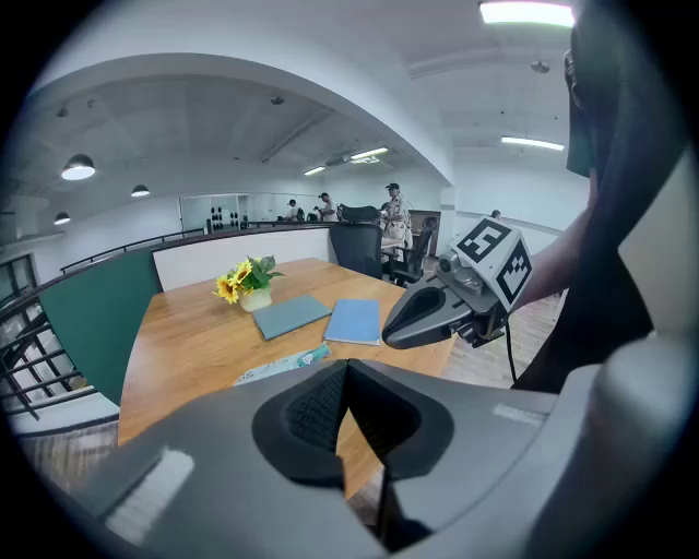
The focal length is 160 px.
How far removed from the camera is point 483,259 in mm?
140

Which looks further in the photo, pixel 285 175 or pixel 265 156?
pixel 285 175

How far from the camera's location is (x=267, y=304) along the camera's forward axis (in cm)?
53.1

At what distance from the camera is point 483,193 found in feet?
9.09

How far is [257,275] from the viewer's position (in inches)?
17.61

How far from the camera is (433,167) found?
2.37 m

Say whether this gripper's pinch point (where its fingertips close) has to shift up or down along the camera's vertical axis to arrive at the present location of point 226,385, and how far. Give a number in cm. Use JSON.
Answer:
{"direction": "down", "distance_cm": 16.6}

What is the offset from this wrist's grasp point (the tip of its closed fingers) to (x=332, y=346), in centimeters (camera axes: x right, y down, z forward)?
(-5.1, 11.9, 28.0)

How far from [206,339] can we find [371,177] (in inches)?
209.97

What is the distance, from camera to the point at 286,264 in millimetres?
984

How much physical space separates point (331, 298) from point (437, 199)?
13.782 ft

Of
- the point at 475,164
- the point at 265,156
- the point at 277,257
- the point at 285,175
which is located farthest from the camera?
the point at 285,175

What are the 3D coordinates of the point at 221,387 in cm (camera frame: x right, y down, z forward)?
(-25.9, 22.1, 24.4)

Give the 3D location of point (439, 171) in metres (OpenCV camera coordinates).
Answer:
(1.644, -1.943, 2.493)

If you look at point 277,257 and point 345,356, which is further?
point 277,257

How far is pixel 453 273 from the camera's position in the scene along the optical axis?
0.18 meters

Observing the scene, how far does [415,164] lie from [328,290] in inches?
181.20

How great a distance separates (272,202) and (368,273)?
17.007ft

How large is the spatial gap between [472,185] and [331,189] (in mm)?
4426

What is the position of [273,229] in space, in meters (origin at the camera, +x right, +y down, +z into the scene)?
(-0.455, -0.287, 0.912)

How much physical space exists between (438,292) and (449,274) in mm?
26

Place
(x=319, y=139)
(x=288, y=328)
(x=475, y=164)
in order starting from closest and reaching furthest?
1. (x=288, y=328)
2. (x=475, y=164)
3. (x=319, y=139)

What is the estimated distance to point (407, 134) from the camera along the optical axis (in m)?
1.59

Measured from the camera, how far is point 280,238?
3.115ft

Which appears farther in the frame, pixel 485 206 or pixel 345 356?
pixel 485 206

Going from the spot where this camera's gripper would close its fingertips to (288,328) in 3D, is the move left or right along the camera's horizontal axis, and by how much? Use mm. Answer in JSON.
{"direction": "left", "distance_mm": 178}

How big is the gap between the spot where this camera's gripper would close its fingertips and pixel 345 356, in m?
0.29
